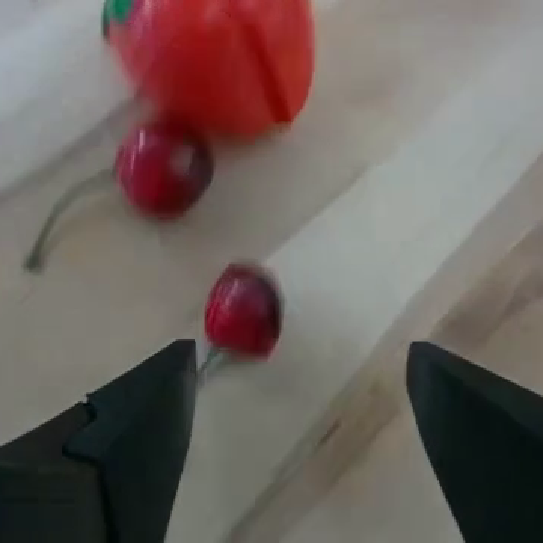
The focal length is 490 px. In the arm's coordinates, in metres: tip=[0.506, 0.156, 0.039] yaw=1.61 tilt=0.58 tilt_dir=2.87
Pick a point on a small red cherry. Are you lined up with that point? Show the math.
Small red cherry: pixel (243, 308)
Where the gripper would land: (285, 363)
Gap right in the image ≈ -0.014 m
Gap up in the image ≈ 0.012 m
Image right, in the arm's axes = (cos(yaw), sin(yaw)) = (cos(1.61), sin(1.61)) = (-0.039, 0.999)
Image up, in the arm's axes = (-sin(yaw), cos(yaw)) = (-0.999, -0.039)
Move = gap right × image right + gap up × image up = -0.014 × (-0.039, 0.999) + 0.012 × (-0.999, -0.039) = (-0.011, -0.014) m
Target = tip + move = (0.506, 0.156) + (-0.011, -0.014) = (0.495, 0.142) m
Distance to move = √((-0.011)² + (-0.014)²) = 0.018 m
Lined up (within 0.02 m)? 0.018 < 0.02, so yes
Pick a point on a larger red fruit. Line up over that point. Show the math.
Larger red fruit: pixel (217, 55)
Where the gripper would land: (285, 363)
Gap right in the image ≈ -0.023 m
Gap up in the image ≈ 0.059 m
Image right, in the arm's axes = (cos(yaw), sin(yaw)) = (cos(1.61), sin(1.61)) = (-0.039, 0.999)
Image up, in the arm's axes = (-sin(yaw), cos(yaw)) = (-0.999, -0.039)
Move = gap right × image right + gap up × image up = -0.023 × (-0.039, 0.999) + 0.059 × (-0.999, -0.039) = (-0.058, -0.025) m
Target = tip + move = (0.506, 0.156) + (-0.058, -0.025) = (0.448, 0.131) m
Distance to move = √((-0.058)² + (-0.025)²) = 0.063 m
Lined up before moving (within 0.02 m)? 0.063 ≥ 0.02, so no
